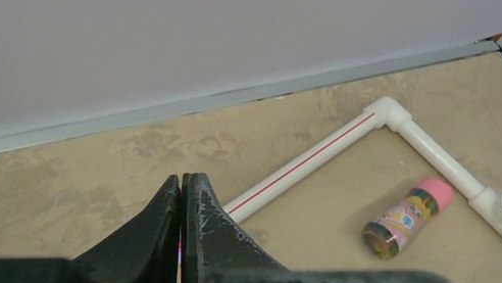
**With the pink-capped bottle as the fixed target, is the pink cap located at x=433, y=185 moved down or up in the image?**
down

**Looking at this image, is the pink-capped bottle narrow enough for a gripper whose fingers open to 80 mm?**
yes

